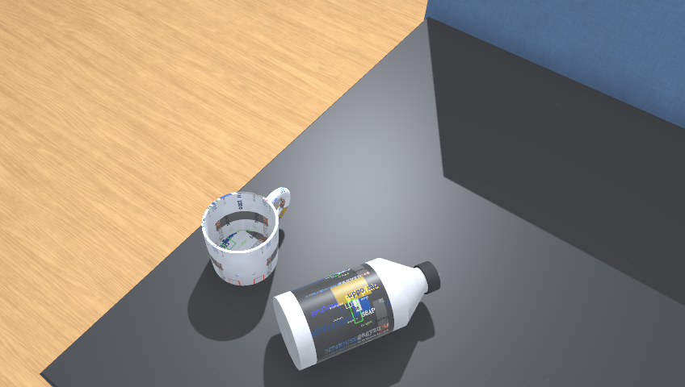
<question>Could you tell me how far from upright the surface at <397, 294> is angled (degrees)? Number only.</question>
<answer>59</answer>
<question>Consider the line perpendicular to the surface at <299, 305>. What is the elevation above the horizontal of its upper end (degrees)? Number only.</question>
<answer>81</answer>
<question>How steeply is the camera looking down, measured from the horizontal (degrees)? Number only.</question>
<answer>51</answer>
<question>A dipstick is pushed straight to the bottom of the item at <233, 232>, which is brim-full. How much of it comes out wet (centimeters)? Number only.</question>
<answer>6.2</answer>
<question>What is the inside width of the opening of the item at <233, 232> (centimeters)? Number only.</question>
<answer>6.9</answer>
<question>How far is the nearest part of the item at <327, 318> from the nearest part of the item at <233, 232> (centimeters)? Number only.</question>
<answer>4.2</answer>
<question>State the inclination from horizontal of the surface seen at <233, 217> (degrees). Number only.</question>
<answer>87</answer>
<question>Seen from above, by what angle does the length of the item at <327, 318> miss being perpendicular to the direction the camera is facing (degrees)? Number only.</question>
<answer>25</answer>
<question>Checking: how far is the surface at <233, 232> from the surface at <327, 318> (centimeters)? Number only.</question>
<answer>17.5</answer>
